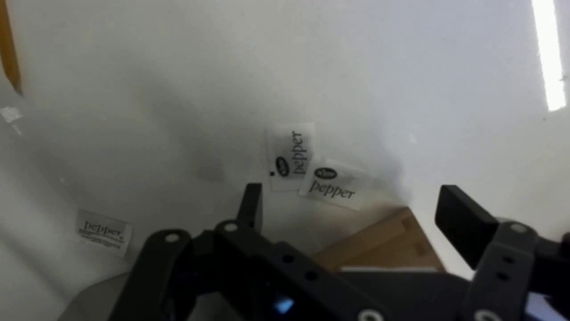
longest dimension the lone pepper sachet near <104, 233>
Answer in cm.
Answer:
3.3 centimeters
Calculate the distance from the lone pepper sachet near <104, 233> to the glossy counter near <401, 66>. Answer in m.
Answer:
0.198 meters
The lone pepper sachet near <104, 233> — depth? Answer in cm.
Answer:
20.6 centimeters
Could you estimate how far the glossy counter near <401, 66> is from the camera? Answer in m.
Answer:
0.157 meters
